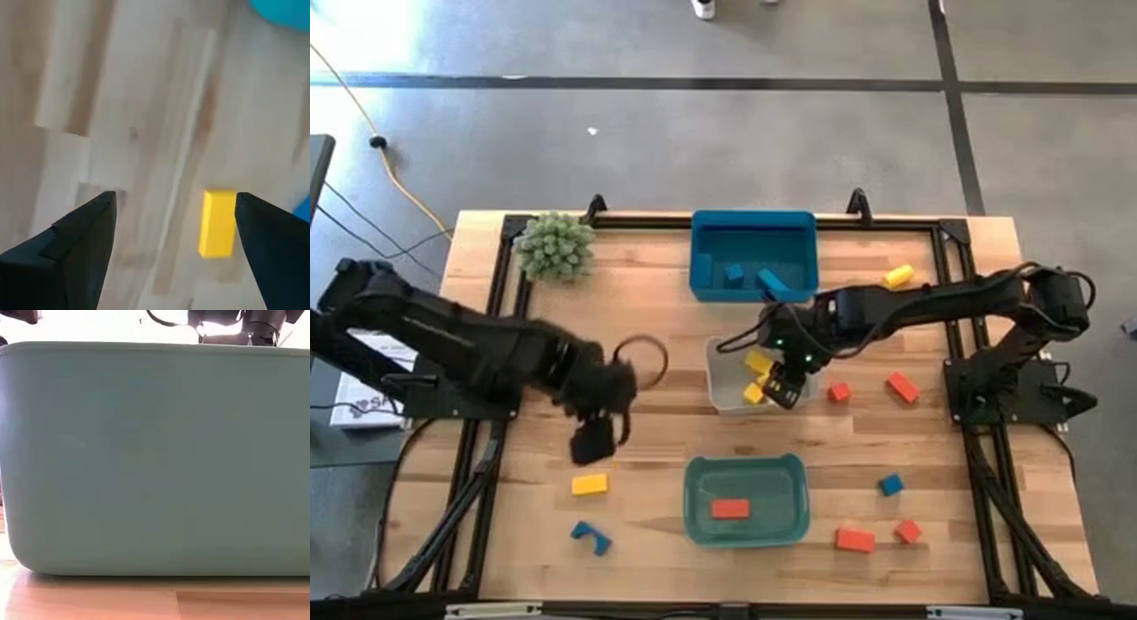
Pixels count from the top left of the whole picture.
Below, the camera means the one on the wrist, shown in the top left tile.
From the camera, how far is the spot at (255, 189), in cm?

It's roughly 26.9 cm from the lens.

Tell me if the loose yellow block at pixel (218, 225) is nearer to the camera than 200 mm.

No

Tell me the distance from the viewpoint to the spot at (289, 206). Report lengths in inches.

10.9 in from the camera.

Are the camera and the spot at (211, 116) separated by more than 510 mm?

No

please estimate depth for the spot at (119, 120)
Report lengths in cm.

23.9 cm or so.

